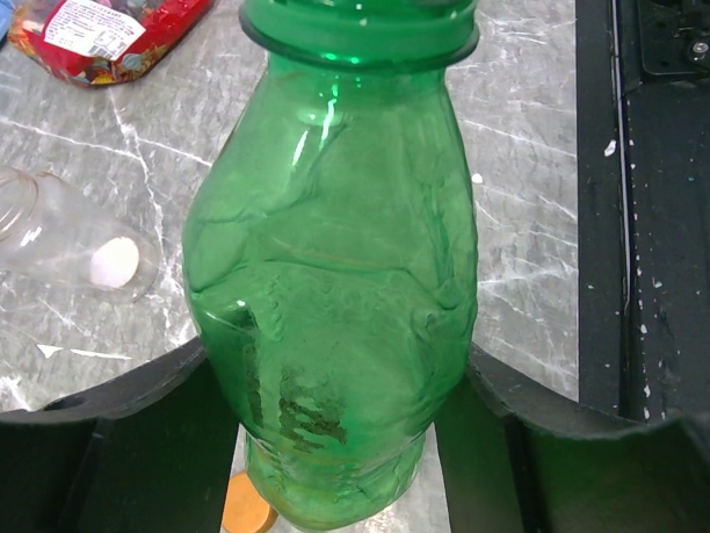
[request] What is the depth value of point 484,184 (metres)? Tell me briefly.
[reply] The z-distance from the camera to point 484,184 is 0.350 meters.
[request] Quick one: depth of point 51,465 (metres)? Tell me briefly.
[reply] The estimated depth of point 51,465 from the camera is 0.054 meters.
[request] If I'm looking through this camera, how far away is point 288,485 (metres)? Tell me briefly.
[reply] Seen from the camera, point 288,485 lies at a depth of 0.112 meters.
[request] Looking at this photo, is point 41,216 or point 429,310 farther from where the picture was taken? Tell me briefly.
[reply] When point 41,216 and point 429,310 are compared by camera distance, the farther is point 41,216.
[request] How far does point 197,174 lie from the point of view of this shot (metres)? Tell me briefly.
[reply] In camera coordinates, point 197,174 has a depth of 0.425 meters.
[request] What depth would a depth sensor at the camera report for point 376,31 (metres)? Tell me briefly.
[reply] From the viewpoint of this photo, point 376,31 is 0.063 meters away.
[request] Tell me how far it is between point 51,465 and point 429,310. Give it in metres. Tell me briefly.
[reply] The distance separating point 51,465 and point 429,310 is roughly 0.058 meters.
